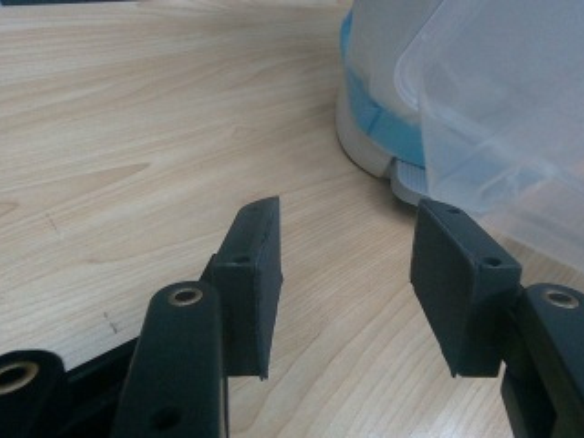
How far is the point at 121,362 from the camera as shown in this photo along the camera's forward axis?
6.8cm

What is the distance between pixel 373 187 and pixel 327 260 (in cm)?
8.0

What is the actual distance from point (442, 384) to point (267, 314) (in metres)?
0.16

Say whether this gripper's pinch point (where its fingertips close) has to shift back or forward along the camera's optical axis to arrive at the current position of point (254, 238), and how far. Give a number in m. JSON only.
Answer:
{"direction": "back", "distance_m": 0.025}

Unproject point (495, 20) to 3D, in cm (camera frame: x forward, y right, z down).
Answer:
(17.7, 9.4, -9.2)

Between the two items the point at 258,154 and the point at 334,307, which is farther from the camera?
the point at 258,154

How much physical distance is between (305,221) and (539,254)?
0.18 m

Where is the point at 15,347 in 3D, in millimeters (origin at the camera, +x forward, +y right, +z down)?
(170, -116, 54)

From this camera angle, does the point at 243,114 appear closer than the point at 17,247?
No

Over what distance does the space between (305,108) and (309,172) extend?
0.07m

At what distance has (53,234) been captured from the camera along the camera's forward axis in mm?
206

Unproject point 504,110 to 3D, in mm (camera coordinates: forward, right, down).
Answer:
(216, 120, -61)

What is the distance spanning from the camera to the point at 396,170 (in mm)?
262

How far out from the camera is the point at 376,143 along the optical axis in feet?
0.88

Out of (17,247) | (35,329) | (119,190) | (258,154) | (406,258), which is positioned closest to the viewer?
(35,329)

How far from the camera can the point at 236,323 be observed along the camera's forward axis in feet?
0.26

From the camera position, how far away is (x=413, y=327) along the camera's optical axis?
224 mm

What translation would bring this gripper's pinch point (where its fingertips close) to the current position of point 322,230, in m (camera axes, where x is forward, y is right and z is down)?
(0.140, 0.003, 0.001)

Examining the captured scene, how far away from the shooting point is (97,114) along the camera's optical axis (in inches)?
10.45

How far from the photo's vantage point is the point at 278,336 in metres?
0.20

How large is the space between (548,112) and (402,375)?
0.16 metres

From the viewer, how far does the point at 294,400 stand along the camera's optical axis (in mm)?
183

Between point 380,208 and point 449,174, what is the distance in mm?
53

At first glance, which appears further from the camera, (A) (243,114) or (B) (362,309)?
(A) (243,114)

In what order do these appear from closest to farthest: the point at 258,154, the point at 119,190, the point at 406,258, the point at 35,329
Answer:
the point at 35,329, the point at 119,190, the point at 406,258, the point at 258,154

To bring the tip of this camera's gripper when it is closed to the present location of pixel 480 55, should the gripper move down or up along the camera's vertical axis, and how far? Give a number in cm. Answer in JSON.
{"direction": "up", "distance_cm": 8.8}

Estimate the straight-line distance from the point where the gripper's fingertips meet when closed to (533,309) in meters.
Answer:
0.05
